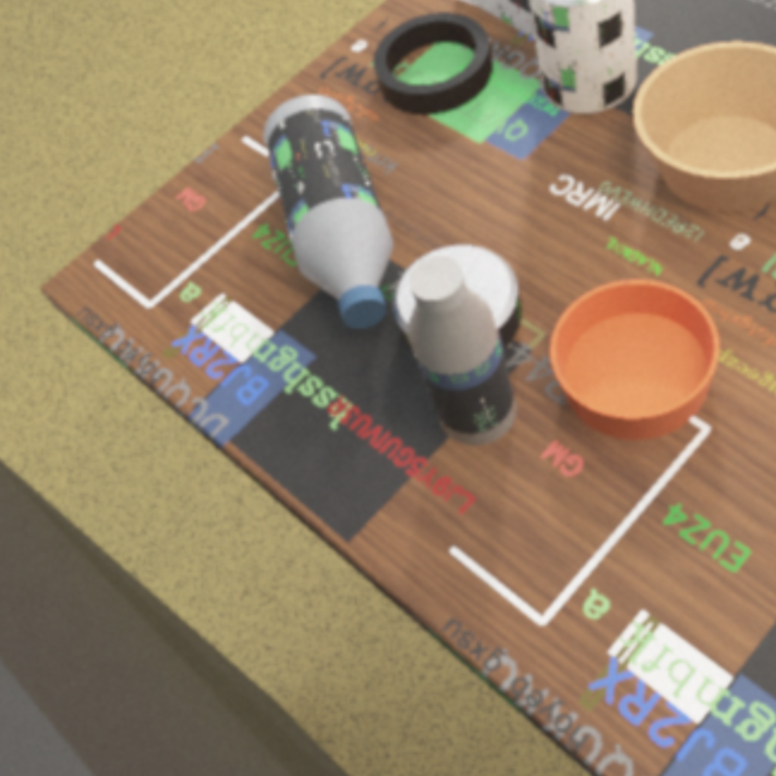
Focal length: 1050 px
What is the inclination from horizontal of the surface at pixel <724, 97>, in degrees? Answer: 70
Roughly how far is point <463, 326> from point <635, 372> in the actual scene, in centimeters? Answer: 14.6
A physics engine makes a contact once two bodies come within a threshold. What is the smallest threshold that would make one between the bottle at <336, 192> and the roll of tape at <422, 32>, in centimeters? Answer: 4.9
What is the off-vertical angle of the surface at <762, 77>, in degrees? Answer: 18
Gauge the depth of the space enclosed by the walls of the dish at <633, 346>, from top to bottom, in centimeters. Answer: 2.8
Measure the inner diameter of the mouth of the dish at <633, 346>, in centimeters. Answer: 9.8
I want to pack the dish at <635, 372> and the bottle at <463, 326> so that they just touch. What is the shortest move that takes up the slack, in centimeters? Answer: 2.8
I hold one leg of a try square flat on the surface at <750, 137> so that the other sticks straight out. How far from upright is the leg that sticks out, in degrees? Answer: 0
